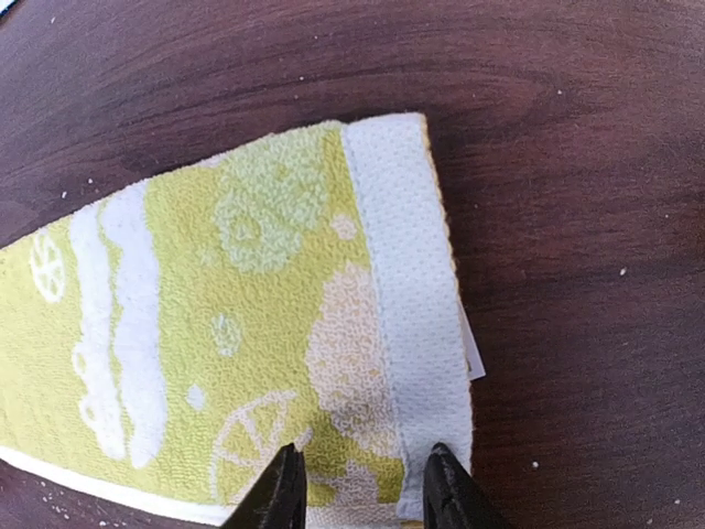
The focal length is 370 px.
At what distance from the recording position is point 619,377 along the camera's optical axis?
0.09m

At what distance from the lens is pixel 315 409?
9.4cm

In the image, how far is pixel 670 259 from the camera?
82mm

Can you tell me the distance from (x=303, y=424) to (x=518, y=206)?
8.3cm

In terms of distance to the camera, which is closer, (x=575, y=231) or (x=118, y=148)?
(x=575, y=231)

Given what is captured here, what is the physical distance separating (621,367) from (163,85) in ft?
0.61

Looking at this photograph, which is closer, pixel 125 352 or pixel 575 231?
pixel 575 231

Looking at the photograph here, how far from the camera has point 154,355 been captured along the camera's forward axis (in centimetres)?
10.8

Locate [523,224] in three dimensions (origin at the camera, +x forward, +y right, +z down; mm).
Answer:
(93, 44, -10)

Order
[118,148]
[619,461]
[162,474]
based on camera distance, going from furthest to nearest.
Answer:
[118,148]
[162,474]
[619,461]

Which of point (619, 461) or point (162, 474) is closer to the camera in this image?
point (619, 461)

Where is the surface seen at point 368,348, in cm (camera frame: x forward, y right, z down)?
(9.1, 0.3, 2.1)

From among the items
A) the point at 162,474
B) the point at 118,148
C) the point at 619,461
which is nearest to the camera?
the point at 619,461

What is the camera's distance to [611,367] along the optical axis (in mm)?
85

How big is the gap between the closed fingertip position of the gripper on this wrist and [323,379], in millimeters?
26

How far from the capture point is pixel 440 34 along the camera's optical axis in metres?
0.10

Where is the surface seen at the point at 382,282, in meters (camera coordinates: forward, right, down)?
(0.091, 0.006, 0.005)

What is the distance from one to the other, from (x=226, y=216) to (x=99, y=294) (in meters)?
0.06

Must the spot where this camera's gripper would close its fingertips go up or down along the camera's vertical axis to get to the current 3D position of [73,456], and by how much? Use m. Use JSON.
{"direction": "down", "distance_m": 0.033}

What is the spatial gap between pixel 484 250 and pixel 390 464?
0.204 feet

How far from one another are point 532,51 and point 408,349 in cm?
9.6

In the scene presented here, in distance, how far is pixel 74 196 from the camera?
0.13 meters

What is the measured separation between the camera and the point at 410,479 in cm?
8.8

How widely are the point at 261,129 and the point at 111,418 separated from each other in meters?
0.12

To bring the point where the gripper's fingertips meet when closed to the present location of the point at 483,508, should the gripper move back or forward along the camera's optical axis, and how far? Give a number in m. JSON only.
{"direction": "back", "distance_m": 0.033}

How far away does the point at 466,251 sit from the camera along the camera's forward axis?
0.10 metres

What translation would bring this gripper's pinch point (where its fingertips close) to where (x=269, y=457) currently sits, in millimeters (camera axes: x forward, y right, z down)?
(5, -28, 3)
